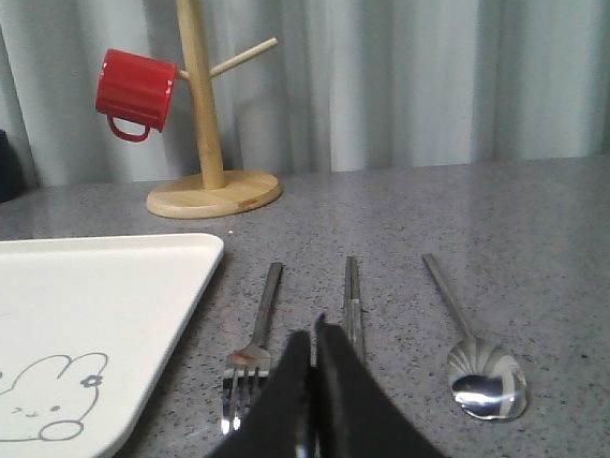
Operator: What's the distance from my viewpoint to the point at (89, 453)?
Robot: 0.222 meters
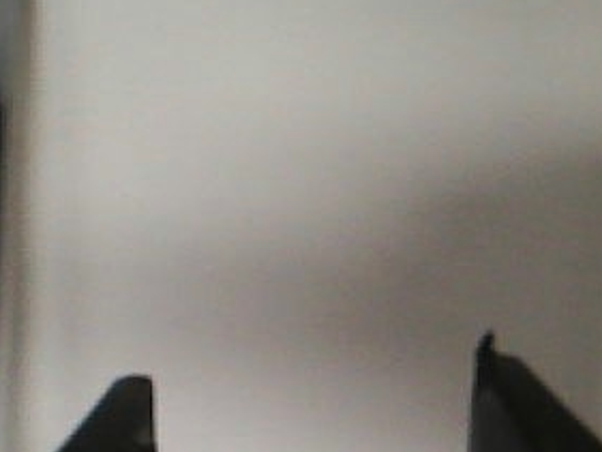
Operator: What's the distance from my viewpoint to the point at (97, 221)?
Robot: 0.200 meters
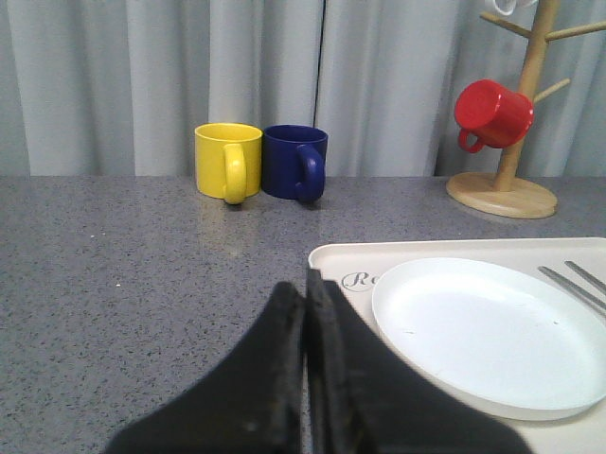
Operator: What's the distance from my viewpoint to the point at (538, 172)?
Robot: 0.785 meters
